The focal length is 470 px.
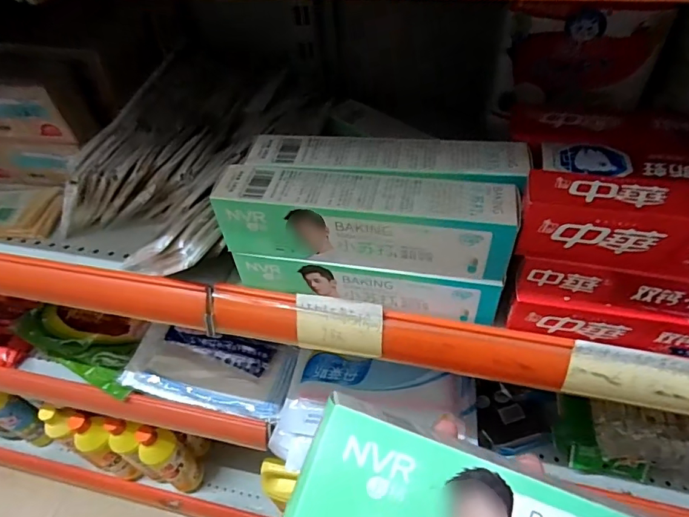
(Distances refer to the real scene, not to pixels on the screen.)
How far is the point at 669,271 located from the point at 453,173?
146 mm

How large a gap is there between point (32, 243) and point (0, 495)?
91.3 centimetres

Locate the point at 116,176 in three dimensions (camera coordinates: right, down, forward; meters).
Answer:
(-0.204, -0.073, 0.420)

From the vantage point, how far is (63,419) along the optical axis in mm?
806

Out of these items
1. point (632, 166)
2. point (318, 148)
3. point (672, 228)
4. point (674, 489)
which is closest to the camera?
point (672, 228)

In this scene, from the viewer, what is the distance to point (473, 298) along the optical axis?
34.2 centimetres

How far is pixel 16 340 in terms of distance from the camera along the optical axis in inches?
28.39

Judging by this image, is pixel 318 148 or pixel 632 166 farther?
pixel 318 148

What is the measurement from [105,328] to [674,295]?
68.8 cm

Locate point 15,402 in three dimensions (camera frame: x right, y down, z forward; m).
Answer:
(-0.615, 0.270, 0.879)

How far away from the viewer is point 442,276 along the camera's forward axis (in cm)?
33.5

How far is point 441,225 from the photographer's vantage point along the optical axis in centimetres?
30.1

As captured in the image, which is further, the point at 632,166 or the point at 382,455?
the point at 632,166

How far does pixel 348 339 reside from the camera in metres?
0.38

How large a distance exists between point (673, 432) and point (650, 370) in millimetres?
230

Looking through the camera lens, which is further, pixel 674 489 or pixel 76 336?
pixel 76 336

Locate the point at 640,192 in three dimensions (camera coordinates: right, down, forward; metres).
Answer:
(0.173, -0.038, 0.274)

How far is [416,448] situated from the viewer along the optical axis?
19.2cm

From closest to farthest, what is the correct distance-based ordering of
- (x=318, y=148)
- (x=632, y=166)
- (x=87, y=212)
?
(x=632, y=166) → (x=318, y=148) → (x=87, y=212)

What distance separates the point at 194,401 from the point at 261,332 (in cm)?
29.7

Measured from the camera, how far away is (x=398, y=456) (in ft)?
0.63

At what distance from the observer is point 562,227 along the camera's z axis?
11.23 inches

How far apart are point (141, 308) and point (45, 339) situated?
0.37 meters
